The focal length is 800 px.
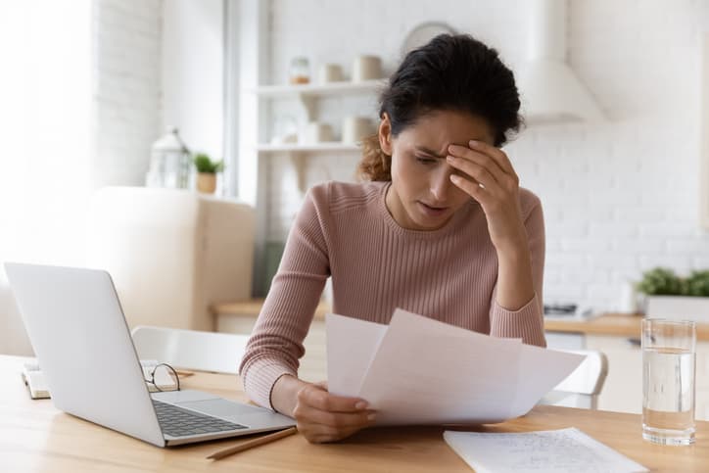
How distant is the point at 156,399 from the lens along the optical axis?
49.9 inches

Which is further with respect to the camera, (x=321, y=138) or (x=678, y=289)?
(x=321, y=138)

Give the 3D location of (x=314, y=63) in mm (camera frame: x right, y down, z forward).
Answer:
(-197, -863, 3973)

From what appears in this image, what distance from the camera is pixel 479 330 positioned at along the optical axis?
1.58 m

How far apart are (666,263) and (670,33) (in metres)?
0.96

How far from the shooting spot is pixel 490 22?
362 cm

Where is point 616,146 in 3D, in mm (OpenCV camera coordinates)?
(1118, -384, 3404)

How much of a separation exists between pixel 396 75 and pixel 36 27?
230 cm

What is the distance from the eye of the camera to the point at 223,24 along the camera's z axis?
402 cm

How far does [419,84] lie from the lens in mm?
1423

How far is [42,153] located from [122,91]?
651 mm

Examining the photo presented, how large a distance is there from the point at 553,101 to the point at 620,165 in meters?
0.44

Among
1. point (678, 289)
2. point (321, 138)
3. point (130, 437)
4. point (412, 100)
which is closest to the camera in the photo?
point (130, 437)

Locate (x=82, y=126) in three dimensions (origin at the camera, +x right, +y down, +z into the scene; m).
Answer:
(-1.20, -0.48, 3.52)

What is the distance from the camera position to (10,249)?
3.09 meters

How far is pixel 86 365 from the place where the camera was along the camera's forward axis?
1.07 metres

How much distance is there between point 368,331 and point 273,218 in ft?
10.4

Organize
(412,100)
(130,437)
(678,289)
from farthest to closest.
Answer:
(678,289)
(412,100)
(130,437)

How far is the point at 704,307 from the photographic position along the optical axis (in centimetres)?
297

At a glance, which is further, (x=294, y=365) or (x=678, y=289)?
(x=678, y=289)

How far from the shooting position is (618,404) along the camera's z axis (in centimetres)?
284

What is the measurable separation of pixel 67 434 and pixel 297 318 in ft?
1.67

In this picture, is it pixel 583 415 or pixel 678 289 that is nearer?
pixel 583 415
